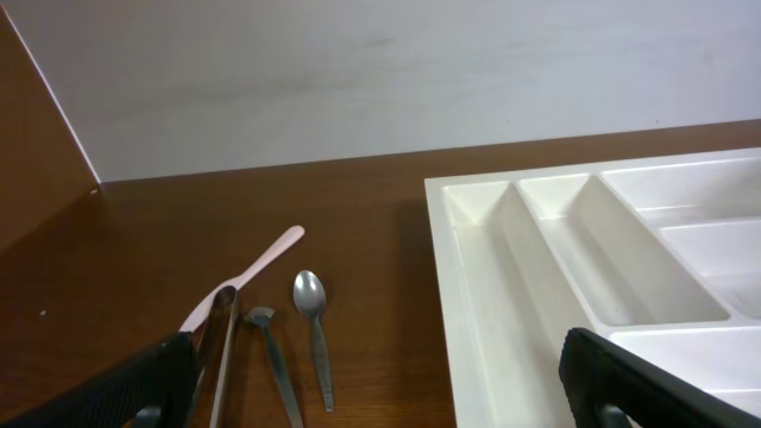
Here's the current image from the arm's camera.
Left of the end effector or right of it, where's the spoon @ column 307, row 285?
Going by the photo, left.
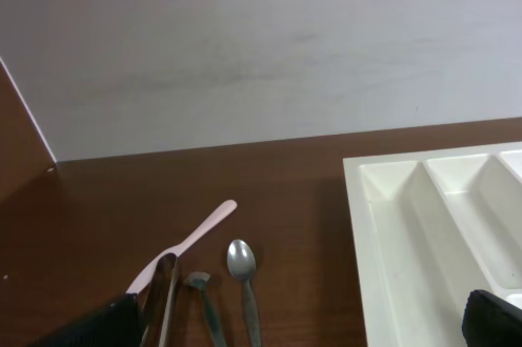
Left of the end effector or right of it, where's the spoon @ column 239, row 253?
Going by the photo, left.
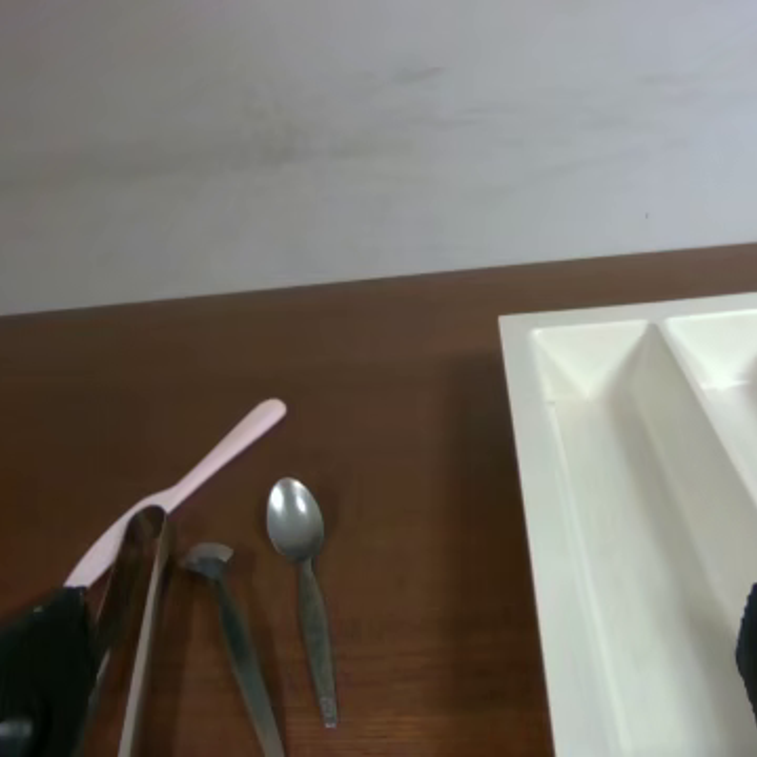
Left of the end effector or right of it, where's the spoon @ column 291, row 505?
Going by the photo, left.
